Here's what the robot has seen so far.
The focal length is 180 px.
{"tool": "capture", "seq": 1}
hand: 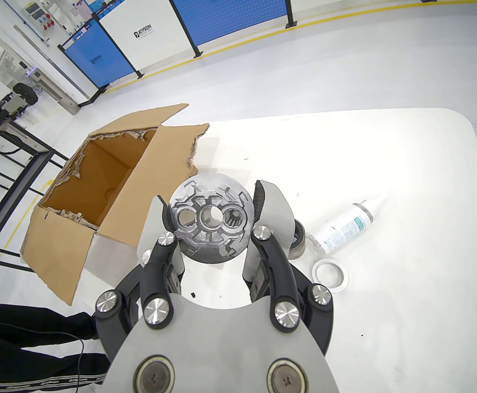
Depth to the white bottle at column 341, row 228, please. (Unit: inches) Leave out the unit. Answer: 10.3
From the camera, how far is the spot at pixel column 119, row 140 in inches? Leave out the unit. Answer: 18.3
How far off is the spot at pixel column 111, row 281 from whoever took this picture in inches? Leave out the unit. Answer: 16.8
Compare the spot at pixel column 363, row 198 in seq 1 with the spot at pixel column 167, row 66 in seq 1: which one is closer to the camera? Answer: spot at pixel column 363, row 198 in seq 1
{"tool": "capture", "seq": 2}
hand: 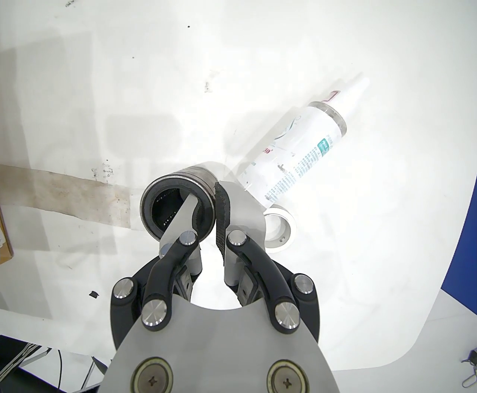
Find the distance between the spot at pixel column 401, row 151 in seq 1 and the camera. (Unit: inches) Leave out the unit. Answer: 12.3
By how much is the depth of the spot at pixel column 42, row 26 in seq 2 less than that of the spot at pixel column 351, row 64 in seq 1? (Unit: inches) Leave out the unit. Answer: 48.4
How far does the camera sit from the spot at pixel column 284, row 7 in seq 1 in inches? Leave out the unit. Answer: 76.5
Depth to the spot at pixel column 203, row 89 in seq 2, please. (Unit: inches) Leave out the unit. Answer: 6.5
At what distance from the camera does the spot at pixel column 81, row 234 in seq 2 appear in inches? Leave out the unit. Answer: 8.1
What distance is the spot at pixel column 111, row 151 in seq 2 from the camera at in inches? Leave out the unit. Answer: 7.2
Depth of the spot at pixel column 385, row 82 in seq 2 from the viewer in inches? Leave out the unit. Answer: 6.1
